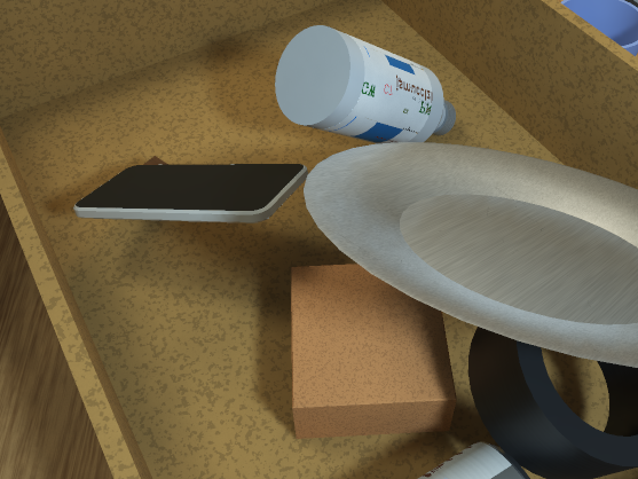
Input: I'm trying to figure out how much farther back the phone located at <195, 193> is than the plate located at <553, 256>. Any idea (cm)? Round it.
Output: 9
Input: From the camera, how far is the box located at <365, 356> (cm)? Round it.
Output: 43
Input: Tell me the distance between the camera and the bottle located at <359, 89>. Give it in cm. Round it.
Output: 47
